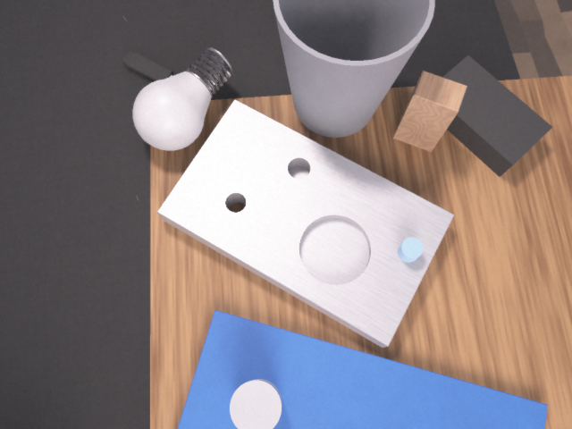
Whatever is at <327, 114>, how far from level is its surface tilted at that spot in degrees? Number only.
83
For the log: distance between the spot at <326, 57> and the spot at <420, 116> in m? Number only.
0.098
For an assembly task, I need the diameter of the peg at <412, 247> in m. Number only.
0.014
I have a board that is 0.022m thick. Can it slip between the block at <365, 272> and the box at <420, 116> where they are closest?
Yep
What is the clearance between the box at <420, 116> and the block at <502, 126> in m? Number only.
0.005
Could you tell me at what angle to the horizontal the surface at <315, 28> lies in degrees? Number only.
83
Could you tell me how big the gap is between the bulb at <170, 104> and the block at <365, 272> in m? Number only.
0.007
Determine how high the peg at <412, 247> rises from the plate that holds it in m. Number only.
0.012
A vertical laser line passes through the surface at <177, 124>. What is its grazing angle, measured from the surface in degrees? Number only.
41
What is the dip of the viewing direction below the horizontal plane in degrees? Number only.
73
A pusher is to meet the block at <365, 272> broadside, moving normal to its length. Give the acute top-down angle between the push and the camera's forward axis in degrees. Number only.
30
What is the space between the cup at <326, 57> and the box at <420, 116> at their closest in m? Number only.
0.013
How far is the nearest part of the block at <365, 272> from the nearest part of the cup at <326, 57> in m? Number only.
0.013
